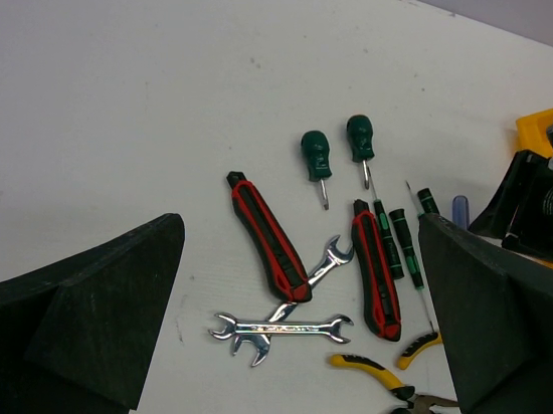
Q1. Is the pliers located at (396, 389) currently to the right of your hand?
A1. Yes.

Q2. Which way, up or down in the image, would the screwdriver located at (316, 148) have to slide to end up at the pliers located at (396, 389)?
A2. Down.

